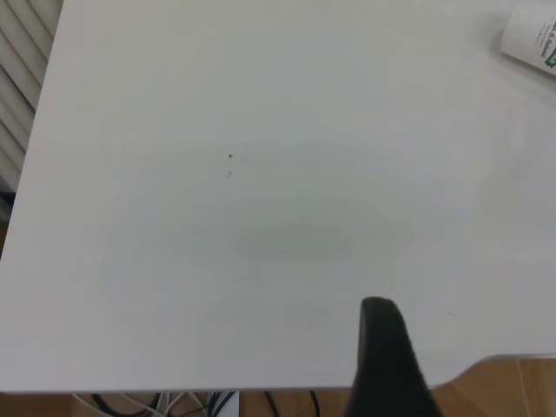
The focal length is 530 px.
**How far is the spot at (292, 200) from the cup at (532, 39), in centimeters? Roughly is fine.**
about 29 centimetres

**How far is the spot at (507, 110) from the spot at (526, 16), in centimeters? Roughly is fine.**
about 9 centimetres

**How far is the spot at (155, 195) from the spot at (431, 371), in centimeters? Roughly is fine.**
about 31 centimetres

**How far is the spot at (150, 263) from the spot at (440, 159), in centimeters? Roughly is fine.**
about 31 centimetres

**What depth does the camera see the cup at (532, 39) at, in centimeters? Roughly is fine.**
about 54 centimetres

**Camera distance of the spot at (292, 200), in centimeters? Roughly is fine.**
about 54 centimetres

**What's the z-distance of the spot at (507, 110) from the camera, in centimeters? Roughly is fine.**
about 57 centimetres

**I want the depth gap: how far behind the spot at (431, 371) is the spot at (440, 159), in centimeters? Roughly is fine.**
about 9 centimetres

